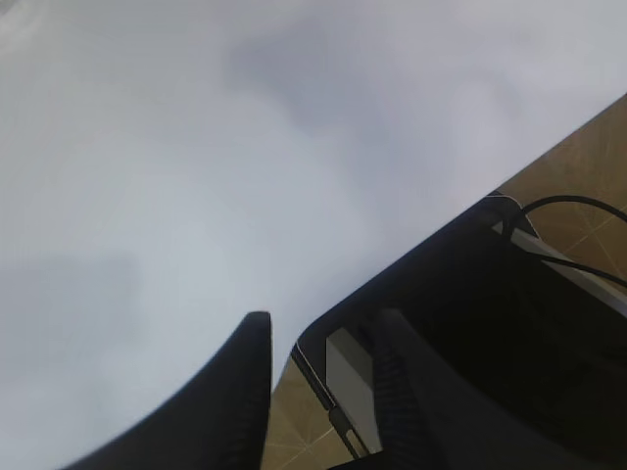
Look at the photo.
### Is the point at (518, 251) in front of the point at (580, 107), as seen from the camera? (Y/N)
N

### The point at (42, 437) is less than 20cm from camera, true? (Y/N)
N

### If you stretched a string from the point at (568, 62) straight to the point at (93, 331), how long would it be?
35.2cm

